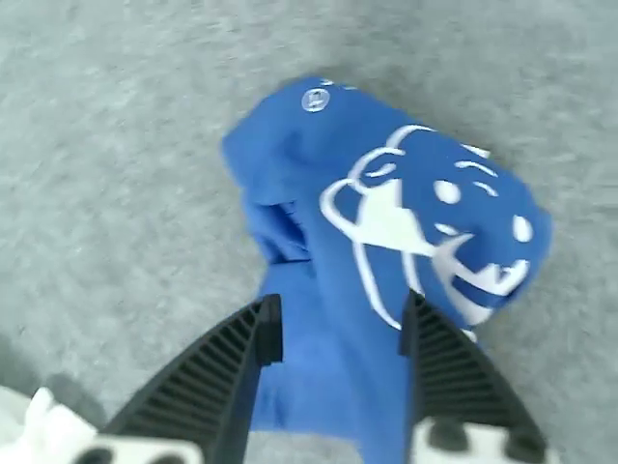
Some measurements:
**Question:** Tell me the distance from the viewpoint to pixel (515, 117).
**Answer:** approx. 9.8 inches

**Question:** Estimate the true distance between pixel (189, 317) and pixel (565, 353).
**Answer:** approx. 8.6 inches

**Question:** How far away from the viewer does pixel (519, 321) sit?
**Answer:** approx. 9.8 inches

